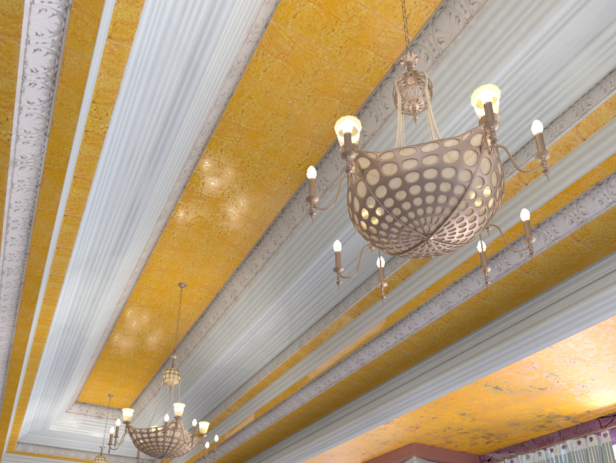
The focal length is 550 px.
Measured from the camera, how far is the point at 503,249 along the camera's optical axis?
13.7ft

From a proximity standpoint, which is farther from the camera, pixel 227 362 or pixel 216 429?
pixel 216 429

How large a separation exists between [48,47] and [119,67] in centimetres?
43

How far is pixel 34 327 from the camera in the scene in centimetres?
550

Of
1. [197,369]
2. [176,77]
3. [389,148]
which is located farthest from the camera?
[197,369]

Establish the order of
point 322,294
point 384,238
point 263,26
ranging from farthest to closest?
1. point 322,294
2. point 263,26
3. point 384,238

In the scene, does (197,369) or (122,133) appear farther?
(197,369)

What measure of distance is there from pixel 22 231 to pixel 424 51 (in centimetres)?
302

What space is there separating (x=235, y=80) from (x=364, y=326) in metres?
2.37

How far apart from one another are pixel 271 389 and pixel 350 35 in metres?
4.08

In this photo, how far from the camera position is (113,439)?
9.57 metres

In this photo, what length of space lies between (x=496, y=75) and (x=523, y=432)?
3766 mm

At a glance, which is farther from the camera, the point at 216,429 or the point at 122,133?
the point at 216,429

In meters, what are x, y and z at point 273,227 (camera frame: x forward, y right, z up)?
(5.58, -0.34, 0.02)

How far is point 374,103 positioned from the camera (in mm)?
4460

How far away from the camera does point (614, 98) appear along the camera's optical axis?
346cm

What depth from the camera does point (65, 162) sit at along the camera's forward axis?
139 inches

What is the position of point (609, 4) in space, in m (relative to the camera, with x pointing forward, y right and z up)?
(3.41, 1.65, 1.19)

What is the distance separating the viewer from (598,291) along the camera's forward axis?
376 cm

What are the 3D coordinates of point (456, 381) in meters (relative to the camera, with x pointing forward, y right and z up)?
(4.66, 1.31, -1.29)

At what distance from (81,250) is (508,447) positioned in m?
5.05

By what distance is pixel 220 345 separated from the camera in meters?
6.77

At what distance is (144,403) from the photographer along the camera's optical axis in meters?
8.98
